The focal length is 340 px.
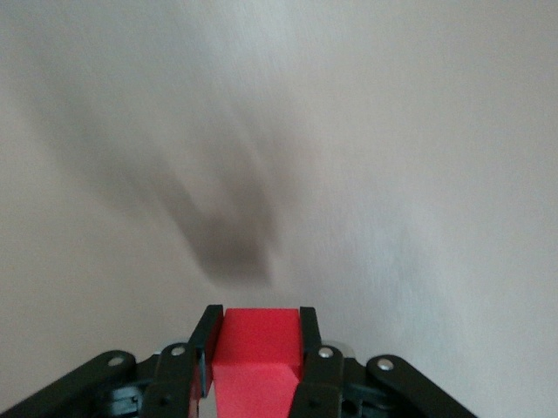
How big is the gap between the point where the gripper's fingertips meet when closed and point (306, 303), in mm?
53

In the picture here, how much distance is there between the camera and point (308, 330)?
0.448ft

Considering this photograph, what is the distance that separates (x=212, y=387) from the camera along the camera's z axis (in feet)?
0.725

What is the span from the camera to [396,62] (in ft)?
0.568

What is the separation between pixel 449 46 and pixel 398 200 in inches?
3.27

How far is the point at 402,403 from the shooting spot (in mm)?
94

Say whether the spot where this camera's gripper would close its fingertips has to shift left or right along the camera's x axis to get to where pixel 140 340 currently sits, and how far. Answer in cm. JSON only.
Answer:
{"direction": "left", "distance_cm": 8.1}

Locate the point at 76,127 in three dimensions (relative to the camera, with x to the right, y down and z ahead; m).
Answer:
(-0.113, -0.047, 0.185)

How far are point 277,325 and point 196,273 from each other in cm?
8.1

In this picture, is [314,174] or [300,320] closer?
[300,320]

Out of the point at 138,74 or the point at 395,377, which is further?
the point at 138,74

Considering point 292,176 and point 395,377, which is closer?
point 395,377

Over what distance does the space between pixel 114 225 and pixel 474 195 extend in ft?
0.686

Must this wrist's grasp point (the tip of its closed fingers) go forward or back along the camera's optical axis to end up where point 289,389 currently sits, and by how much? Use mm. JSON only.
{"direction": "back", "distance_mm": 37}

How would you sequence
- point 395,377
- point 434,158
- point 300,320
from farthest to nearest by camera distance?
point 434,158, point 300,320, point 395,377

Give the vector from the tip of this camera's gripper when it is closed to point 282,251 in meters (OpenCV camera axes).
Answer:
(0.011, -0.039, 0.038)

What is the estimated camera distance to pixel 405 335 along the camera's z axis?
0.214 metres

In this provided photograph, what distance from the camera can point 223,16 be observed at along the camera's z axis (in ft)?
0.551

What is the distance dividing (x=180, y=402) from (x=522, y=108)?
0.679 feet

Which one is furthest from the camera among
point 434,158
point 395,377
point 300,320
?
point 434,158

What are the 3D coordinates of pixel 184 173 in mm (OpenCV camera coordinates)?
(-55, -22, 190)

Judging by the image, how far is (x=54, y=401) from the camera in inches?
3.55

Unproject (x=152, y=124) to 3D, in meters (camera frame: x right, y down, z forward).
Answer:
(-0.071, -0.048, 0.184)

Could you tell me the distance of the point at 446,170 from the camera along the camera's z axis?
0.615ft

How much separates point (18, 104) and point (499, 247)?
28.3 centimetres

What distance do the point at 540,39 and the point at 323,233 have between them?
5.83 inches

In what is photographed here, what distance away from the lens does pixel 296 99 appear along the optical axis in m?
0.177
